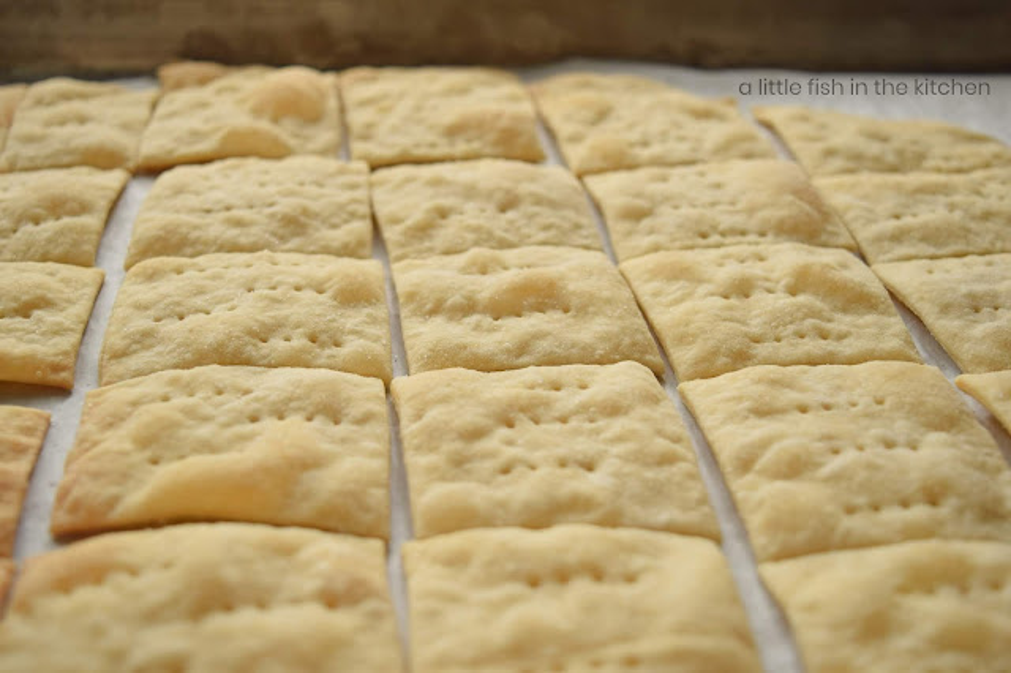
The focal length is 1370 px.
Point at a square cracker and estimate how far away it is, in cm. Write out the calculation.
Pixel: (231, 452)
Endpoints: (67, 462), (389, 443)
Span in pixels = sqrt((389 - 67)^2 + (462 - 443)^2) = 323 px
Physical span ≈ 5.0 cm
Depth = focal length * physical span / span in pixels = 1370 * 5.0 / 323 = 21.2 cm
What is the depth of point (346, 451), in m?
0.214
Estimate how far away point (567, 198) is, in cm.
27.5
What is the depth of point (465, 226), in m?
0.264
